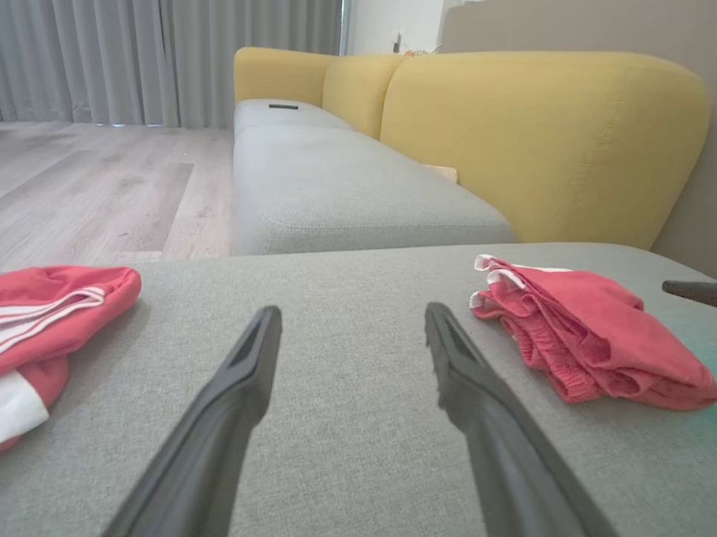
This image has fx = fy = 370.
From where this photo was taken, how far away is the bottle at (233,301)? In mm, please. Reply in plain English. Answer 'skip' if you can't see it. skip
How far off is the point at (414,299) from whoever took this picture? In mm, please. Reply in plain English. Estimated at 364 millimetres.
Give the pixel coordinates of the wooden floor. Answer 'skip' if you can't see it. (59,193)
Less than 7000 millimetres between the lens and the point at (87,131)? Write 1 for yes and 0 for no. 1
